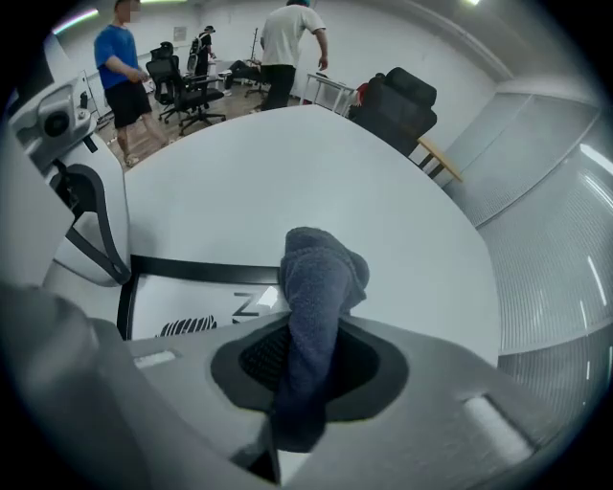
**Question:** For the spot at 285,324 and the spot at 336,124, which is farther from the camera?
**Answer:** the spot at 336,124

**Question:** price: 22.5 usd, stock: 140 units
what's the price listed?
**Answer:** 22.5 usd

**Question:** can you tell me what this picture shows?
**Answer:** a fisheye view from a robot's wrist over a white table, with people and black office chairs in the room behind it.

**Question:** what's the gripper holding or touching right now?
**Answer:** it's holding a bunched-up dark blue-grey cloth.

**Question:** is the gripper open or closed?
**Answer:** closed around something

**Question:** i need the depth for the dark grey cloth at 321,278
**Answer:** 8.7 cm

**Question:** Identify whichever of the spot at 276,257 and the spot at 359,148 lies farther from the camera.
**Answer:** the spot at 359,148

